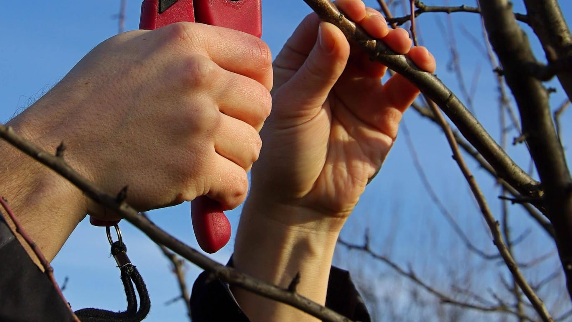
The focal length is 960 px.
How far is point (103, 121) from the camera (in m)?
0.463
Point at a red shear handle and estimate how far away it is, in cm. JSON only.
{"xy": [208, 13], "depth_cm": 54.5}
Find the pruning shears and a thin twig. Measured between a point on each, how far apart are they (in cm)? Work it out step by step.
Pruning shears: pixel (219, 3), depth ≈ 54.6 cm
Thin twig: pixel (445, 10), depth ≈ 63.3 cm
Difference across the image ≈ 15.1 cm
Depth difference = 63.3 − 54.6 = 8.7 cm
Total distance = √(difference across the image² + depth difference²) = √(15.1² + 8.7²) = 17.4 cm
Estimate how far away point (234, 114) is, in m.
0.490
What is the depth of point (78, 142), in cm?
45.9
